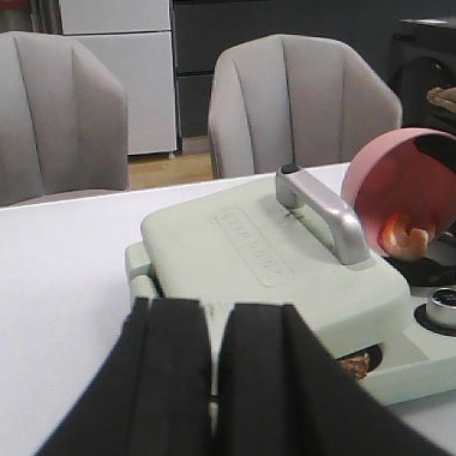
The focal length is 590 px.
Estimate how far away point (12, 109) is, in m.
1.654
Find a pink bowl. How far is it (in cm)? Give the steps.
Position in the image: (390, 178)
Endpoints: (386, 132), (419, 227)
Apparent size = sqrt((419 - 386)^2 + (227 - 132)^2) = 101 px
Real size ≈ 9.4 cm
Distance = focal length * real size / apparent size = 590 * 9.4 / 101 = 54.9 cm
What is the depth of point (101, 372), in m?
0.086
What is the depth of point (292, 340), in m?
0.097
